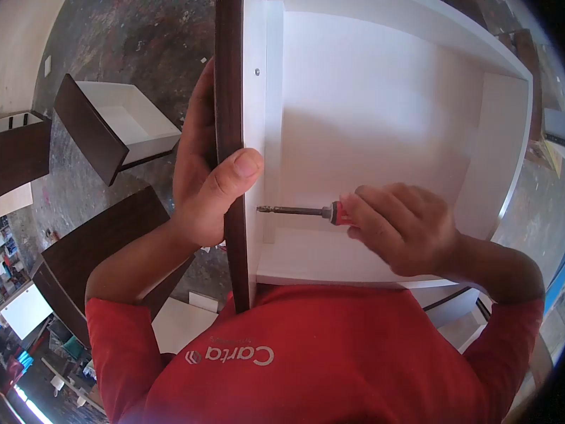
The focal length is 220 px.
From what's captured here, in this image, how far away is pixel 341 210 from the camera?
0.664ft

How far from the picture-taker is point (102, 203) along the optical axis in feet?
3.068

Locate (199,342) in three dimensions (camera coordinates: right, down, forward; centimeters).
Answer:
(-8.7, 14.5, 19.5)

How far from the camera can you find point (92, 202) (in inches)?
37.08

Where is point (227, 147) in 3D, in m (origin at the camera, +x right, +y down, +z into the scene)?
(-0.034, -0.041, 0.132)

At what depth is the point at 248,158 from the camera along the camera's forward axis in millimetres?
128

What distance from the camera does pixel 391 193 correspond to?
0.181 m

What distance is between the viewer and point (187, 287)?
106.4 centimetres

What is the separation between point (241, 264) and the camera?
19.1cm

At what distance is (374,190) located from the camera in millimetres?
194

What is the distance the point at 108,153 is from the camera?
406mm
